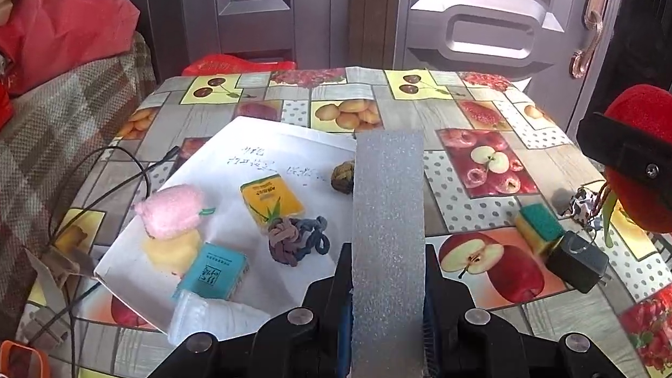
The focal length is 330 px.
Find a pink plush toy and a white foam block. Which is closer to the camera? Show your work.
Pink plush toy: pixel (172, 210), depth ≈ 27.5 cm
White foam block: pixel (388, 271), depth ≈ 9.2 cm
Comparison: 9.2 < 27.5
Closer: white foam block
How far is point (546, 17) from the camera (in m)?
0.891
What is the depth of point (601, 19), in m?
0.844
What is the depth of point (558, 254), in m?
0.336
